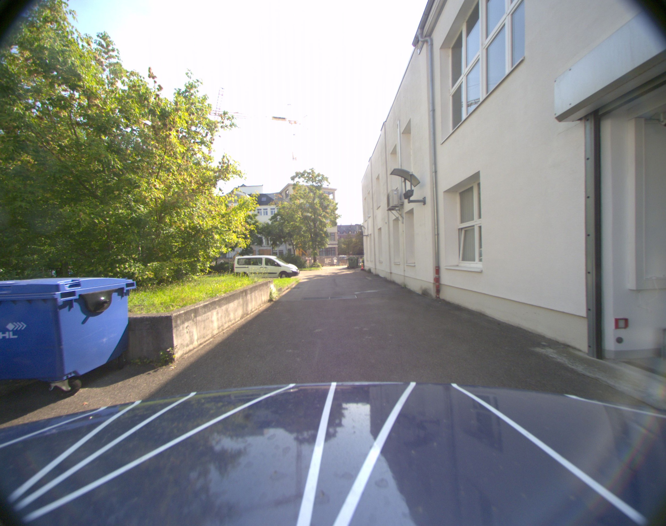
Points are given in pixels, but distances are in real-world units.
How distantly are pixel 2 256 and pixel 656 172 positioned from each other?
10.8 m

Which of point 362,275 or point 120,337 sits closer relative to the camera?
point 120,337

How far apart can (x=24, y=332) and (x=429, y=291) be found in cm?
845

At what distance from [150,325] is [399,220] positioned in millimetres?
10017

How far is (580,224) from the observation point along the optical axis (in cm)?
315

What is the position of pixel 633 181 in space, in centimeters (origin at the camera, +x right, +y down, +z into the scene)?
(366, -103, 287)

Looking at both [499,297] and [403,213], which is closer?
[499,297]

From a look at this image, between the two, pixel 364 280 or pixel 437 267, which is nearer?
pixel 437 267

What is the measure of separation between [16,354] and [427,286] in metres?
8.65

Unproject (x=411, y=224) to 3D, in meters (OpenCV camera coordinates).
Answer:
(3.35, -1.78, 10.17)

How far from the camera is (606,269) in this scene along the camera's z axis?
9.66ft

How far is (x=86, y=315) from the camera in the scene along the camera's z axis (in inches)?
107

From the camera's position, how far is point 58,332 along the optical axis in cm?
252

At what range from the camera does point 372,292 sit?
11.1 meters

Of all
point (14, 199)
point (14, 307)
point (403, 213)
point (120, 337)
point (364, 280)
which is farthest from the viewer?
point (364, 280)

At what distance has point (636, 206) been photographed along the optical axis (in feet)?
9.48

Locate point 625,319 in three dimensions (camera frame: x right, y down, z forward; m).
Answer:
(3.66, 0.68, 2.94)

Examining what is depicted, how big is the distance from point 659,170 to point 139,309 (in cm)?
830

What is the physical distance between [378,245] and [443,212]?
366 inches

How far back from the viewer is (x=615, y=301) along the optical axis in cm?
295

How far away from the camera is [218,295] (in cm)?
566

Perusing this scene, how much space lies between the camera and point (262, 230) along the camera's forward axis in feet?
108

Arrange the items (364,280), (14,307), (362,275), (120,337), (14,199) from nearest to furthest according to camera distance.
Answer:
(14,307) → (120,337) → (14,199) → (364,280) → (362,275)
